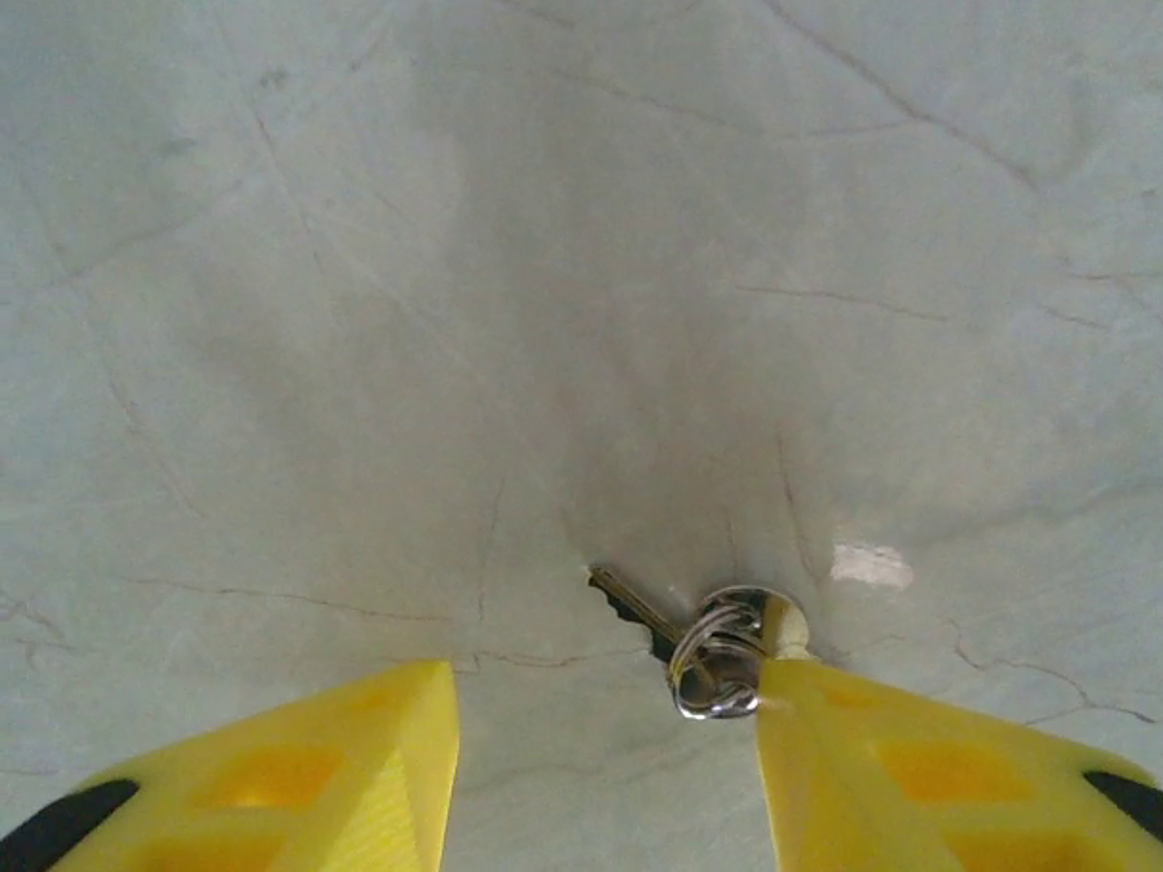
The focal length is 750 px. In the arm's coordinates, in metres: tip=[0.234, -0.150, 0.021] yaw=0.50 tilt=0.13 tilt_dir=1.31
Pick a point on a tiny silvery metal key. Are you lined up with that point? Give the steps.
Tiny silvery metal key: at (641, 609)
Where the gripper would land: (602, 662)
Error right in the image ≈ 0.005 m
Error up in the image ≈ 0.009 m
Image right, in the arm's axes = (cos(yaw), sin(yaw)) = (cos(0.50), sin(0.50)) = (0.878, 0.479)
Image up, in the arm's axes = (-sin(yaw), cos(yaw)) = (-0.479, 0.878)
Move = error right × image right + error up × image up = 0.005 × (0.878, 0.479) + 0.009 × (-0.479, 0.878) = (0.000, 0.010) m
Goal = tip + move = (0.234, -0.150) + (0.000, 0.010) = (0.234, -0.140) m
Distance to move = √(0.000² + 0.010²) = 0.010 m
Lined up (within 0.02 m)? 0.010 < 0.02, so yes
